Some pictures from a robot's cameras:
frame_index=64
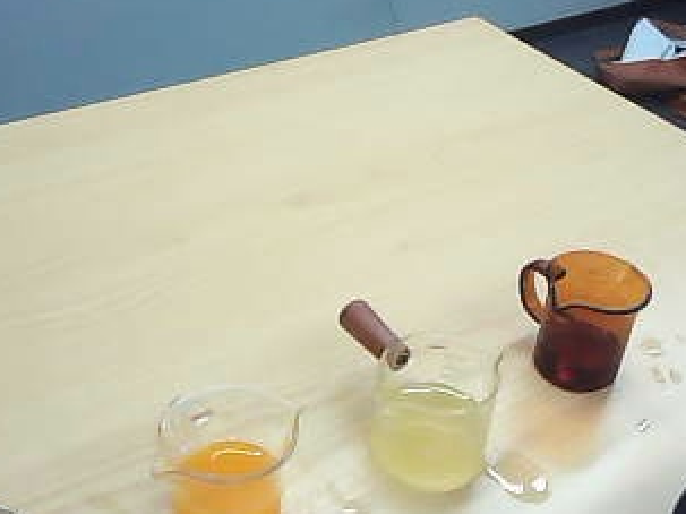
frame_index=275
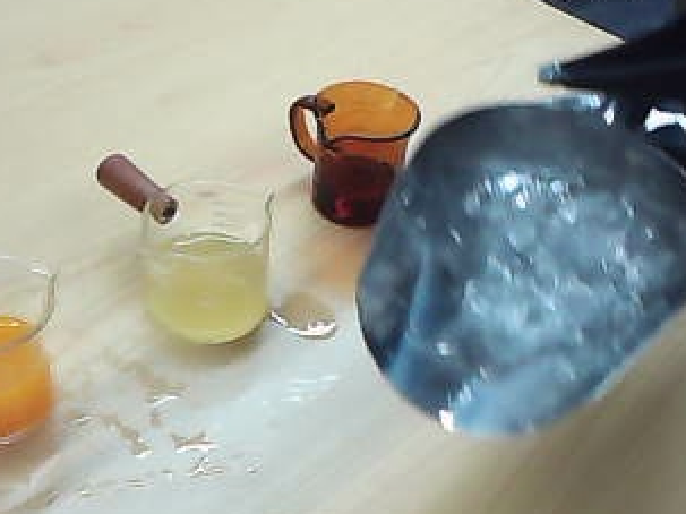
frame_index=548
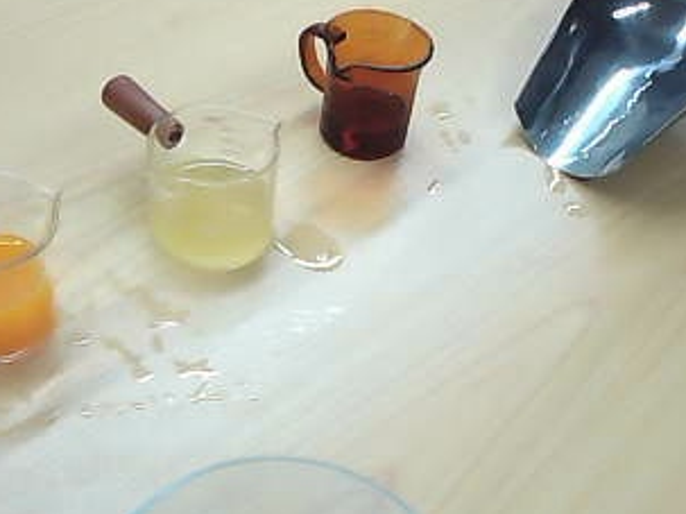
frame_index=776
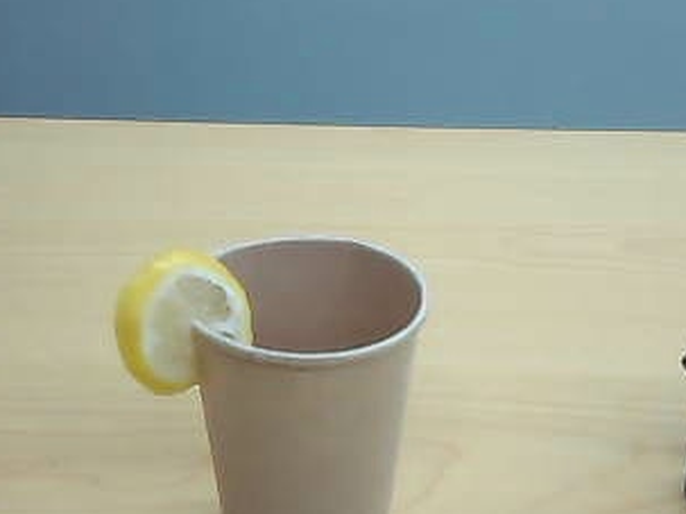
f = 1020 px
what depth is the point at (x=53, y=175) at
Approx. 25.0 inches
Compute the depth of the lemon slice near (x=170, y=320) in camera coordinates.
Approx. 11.1 inches
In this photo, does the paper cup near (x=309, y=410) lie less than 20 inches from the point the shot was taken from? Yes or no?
Yes
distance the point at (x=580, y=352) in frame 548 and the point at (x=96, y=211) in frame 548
Approx. 9.8 inches
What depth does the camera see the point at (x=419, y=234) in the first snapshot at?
Approx. 27.5 inches
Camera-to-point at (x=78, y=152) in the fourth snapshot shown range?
Approx. 26.3 inches
